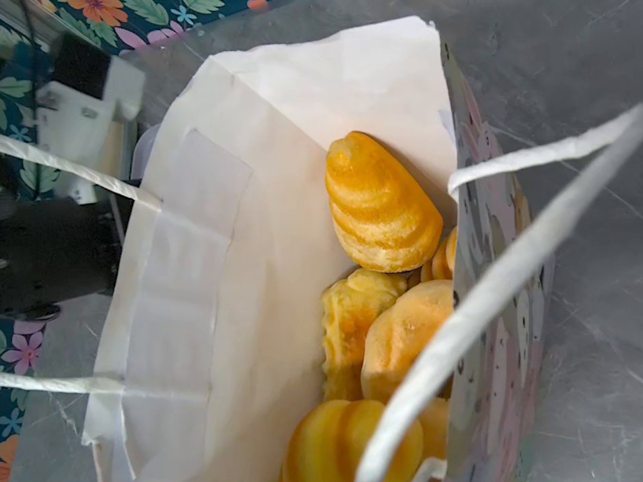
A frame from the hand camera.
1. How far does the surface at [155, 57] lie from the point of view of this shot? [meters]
0.826m
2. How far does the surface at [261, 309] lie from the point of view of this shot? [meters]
0.266m
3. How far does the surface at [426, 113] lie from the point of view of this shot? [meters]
0.208m
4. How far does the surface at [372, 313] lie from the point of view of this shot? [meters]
0.286m
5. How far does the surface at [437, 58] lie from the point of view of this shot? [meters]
0.171m
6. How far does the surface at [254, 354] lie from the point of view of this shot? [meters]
0.259m
